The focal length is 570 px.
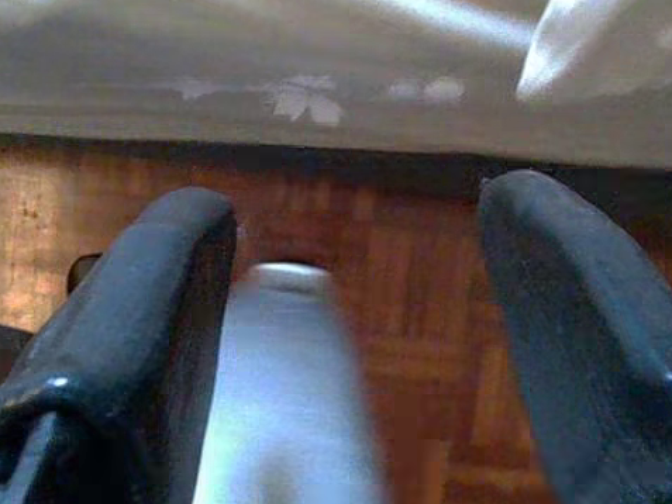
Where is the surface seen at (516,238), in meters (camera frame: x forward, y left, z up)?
(0.082, -0.026, 0.002)

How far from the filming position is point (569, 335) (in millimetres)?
67

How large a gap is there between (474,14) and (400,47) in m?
0.04

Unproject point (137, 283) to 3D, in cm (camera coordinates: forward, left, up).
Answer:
(6.3, 2.2, -0.4)

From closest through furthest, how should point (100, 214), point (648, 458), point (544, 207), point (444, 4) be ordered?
point (648, 458) < point (544, 207) < point (444, 4) < point (100, 214)

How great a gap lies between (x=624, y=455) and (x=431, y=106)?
30.4cm

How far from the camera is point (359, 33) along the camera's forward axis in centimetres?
25.5

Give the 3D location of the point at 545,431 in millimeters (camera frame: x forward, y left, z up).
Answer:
(73, -28, -24)

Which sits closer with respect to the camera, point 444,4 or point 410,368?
point 444,4

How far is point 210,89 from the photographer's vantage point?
1.091ft

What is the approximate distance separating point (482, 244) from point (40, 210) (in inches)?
27.33

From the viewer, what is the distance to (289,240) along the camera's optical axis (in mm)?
686

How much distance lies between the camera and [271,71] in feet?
0.98

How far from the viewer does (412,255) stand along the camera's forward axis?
69.2 cm

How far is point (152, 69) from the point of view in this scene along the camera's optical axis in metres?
0.30

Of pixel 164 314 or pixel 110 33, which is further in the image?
pixel 110 33

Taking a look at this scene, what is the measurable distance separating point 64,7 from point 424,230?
1.651ft

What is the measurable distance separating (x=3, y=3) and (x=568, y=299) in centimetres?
26.9

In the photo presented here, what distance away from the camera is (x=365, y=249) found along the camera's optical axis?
0.69 metres

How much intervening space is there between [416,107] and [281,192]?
35.3 centimetres

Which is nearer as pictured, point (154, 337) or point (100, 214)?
point (154, 337)

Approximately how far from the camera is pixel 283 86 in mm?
324

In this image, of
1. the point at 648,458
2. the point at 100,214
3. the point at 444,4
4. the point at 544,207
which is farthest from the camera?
the point at 100,214
